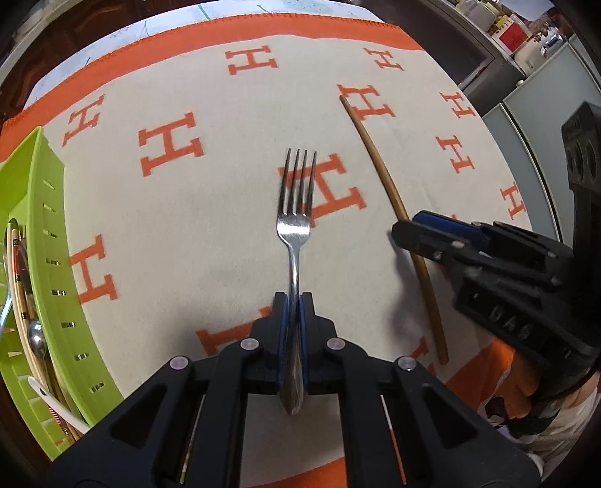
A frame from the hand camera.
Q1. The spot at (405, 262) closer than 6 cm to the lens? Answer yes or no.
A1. No

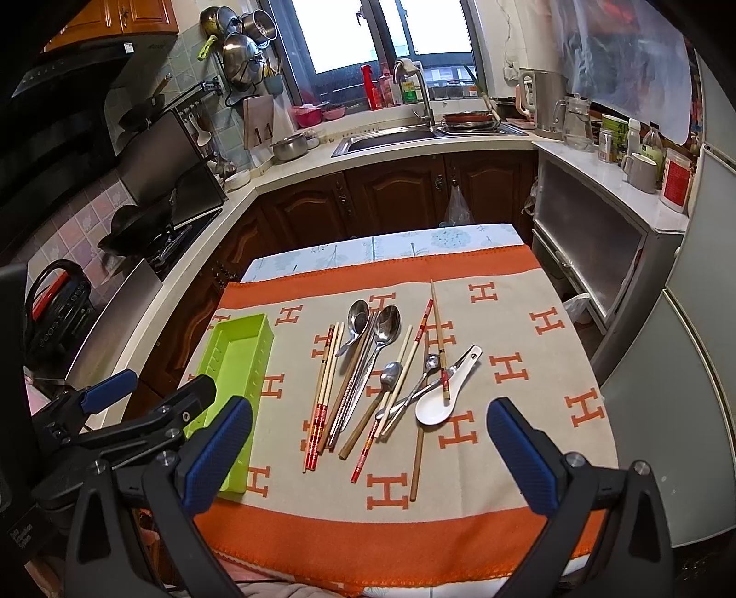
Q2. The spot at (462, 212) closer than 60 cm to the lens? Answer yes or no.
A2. No

